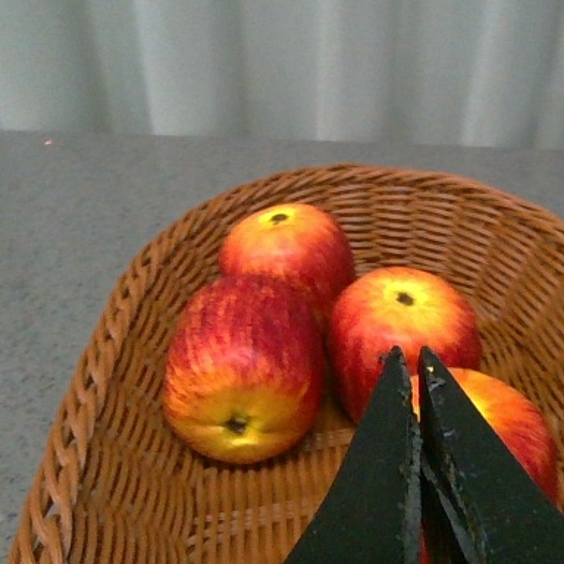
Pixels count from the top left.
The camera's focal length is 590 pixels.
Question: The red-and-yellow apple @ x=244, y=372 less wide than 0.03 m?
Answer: no

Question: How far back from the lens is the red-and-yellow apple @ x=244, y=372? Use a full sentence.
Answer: The red-and-yellow apple @ x=244, y=372 appears at a camera distance of 0.214 m.

